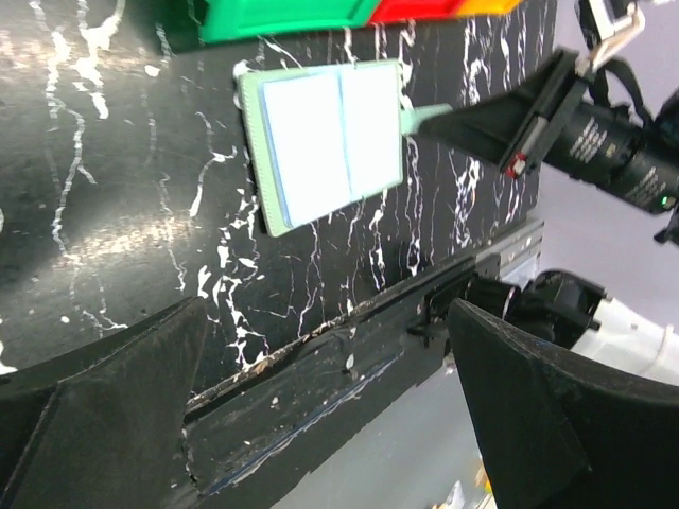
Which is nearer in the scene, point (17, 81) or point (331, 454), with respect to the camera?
point (17, 81)

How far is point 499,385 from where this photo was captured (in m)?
0.10

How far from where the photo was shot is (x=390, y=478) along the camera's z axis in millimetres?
502

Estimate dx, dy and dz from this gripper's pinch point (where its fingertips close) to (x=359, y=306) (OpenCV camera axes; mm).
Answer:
(27, 27, 234)

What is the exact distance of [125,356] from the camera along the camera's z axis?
0.300 ft

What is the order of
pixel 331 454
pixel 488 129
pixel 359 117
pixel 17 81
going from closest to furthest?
1. pixel 17 81
2. pixel 359 117
3. pixel 488 129
4. pixel 331 454

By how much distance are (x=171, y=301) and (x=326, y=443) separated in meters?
0.22

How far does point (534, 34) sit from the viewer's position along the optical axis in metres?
0.56

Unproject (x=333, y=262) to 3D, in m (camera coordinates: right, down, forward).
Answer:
(0.002, 0.004, 0.345)

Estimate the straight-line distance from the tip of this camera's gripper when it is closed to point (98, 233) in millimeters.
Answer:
133

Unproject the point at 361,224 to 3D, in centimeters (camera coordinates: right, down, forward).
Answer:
(2.6, -2.9, 36.2)

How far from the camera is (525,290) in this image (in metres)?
0.49

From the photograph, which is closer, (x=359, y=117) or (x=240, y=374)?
(x=240, y=374)

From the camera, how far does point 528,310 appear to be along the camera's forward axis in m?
0.46

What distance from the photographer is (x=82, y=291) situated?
20.7cm

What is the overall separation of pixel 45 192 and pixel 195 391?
5.86 inches

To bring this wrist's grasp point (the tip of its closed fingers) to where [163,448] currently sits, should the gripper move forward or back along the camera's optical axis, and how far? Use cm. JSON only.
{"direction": "back", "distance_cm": 3.6}

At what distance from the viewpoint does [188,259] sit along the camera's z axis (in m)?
0.25

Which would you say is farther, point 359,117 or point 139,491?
point 359,117

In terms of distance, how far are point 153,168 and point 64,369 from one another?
0.536 ft

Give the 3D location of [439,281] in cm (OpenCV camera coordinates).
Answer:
(12.9, 2.8, 49.5)

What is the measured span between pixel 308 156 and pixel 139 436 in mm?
225

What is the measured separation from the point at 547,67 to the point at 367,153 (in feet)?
0.49

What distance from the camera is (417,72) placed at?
379mm

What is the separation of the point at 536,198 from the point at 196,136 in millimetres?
627

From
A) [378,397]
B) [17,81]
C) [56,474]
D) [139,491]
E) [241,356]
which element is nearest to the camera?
[56,474]

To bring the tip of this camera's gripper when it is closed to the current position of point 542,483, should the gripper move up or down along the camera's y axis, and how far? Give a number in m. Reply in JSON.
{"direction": "down", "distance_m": 0.028}
